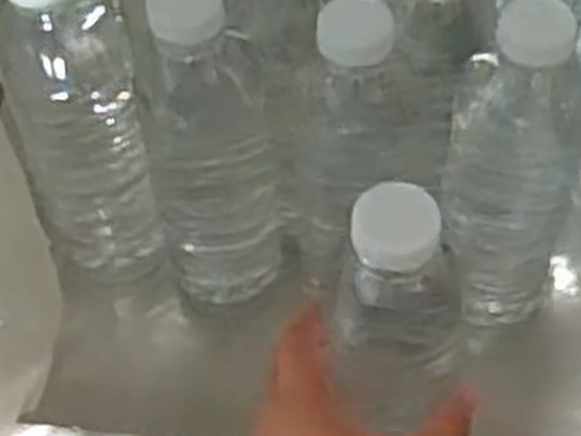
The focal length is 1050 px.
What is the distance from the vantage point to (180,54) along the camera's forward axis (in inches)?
17.59

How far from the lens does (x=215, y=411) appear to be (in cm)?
59.1

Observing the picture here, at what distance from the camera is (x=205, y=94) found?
1.522 feet

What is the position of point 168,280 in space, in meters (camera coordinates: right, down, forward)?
(-0.069, 0.035, 0.601)

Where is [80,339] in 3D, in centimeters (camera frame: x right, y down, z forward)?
(-11.4, 6.7, 58.0)

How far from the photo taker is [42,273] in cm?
49.9

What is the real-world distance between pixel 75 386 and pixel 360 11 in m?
0.270

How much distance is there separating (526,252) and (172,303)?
0.658 ft

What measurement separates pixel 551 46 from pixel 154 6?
0.535ft

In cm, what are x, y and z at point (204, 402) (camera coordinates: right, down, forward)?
(-4.8, 10.3, 59.2)

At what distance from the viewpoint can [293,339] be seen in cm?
44.5

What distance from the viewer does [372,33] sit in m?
0.430

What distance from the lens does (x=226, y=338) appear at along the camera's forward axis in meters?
0.600

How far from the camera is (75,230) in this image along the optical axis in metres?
0.589

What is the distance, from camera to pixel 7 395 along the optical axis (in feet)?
1.468
